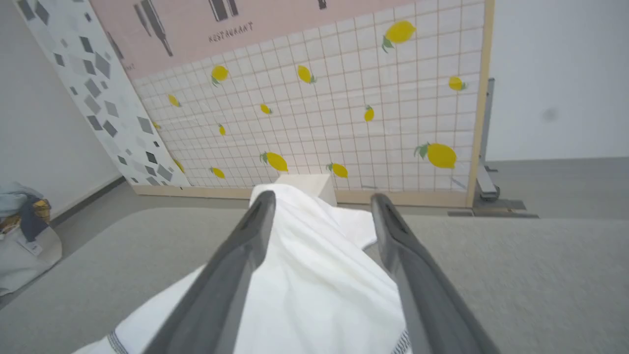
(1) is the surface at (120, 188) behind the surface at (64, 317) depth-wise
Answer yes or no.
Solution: Yes
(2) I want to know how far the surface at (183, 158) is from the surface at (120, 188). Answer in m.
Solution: 0.961 meters
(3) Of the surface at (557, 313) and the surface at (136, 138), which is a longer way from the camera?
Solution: The surface at (136, 138)
